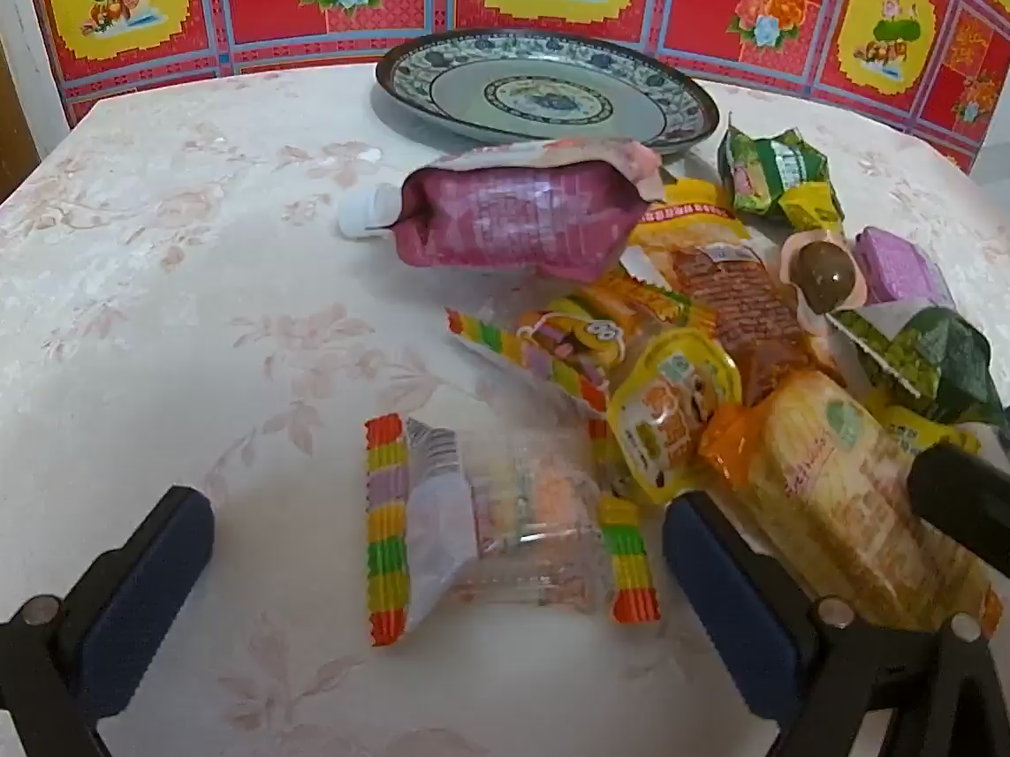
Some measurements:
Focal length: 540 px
Give your best guess for how wide the pink spouted pouch at (559, 208) is.
1.2 inches
Estimate the camera's range to the plate at (496, 85).
10.6 inches
